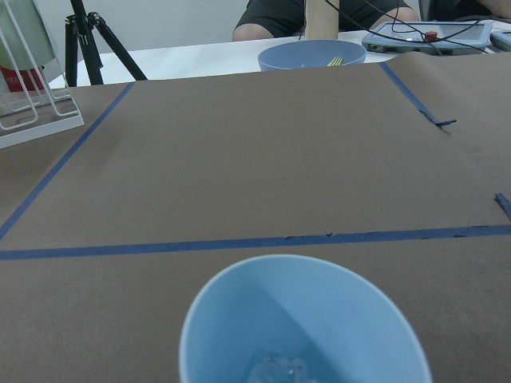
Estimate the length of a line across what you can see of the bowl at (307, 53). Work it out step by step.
True size ≈ 19.6 cm
Opposite edges: (257, 58), (364, 49)
Apparent size = √((364 − 257)² + (58 − 49)²) = 107 px
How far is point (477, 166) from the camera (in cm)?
32.6
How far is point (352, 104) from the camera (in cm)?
46.1
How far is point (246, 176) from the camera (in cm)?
34.7
